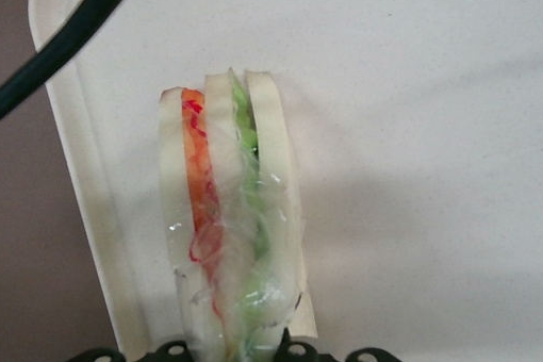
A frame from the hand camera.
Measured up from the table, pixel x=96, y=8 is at nine centimetres.
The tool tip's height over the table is four centimetres.
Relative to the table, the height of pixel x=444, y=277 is zero centimetres.
